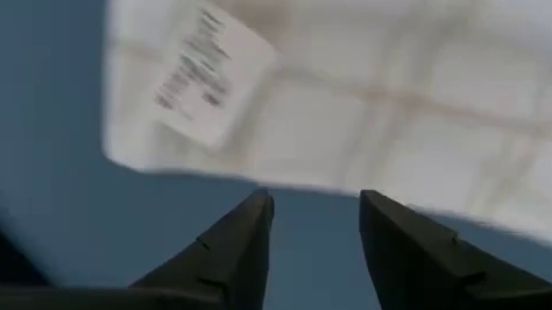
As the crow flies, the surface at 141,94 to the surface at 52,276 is 11.2 cm.
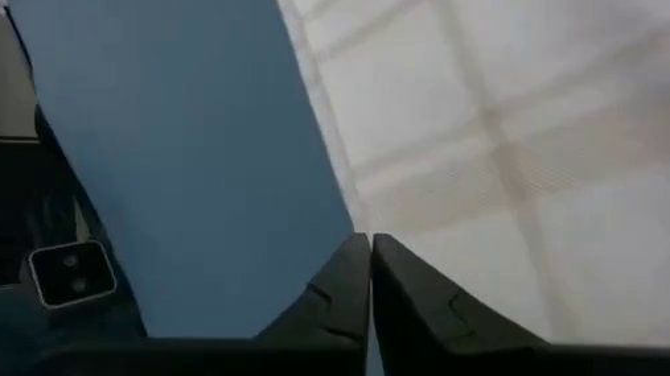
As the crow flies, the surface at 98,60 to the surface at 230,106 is 14.6 cm.
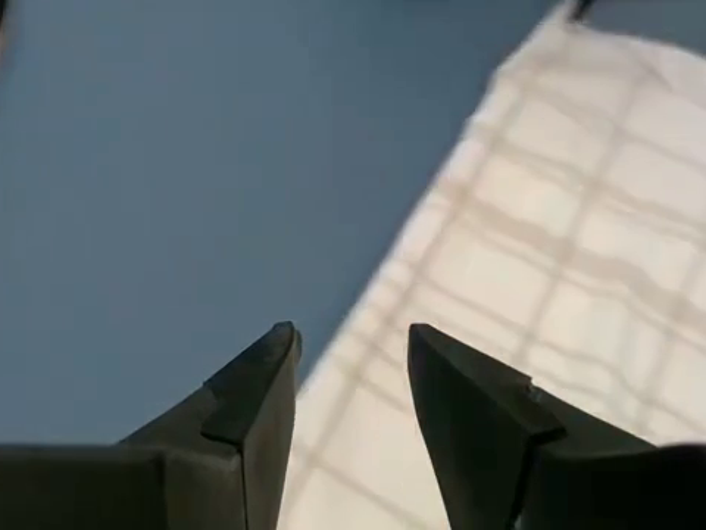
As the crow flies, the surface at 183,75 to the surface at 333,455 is 29.9 cm.
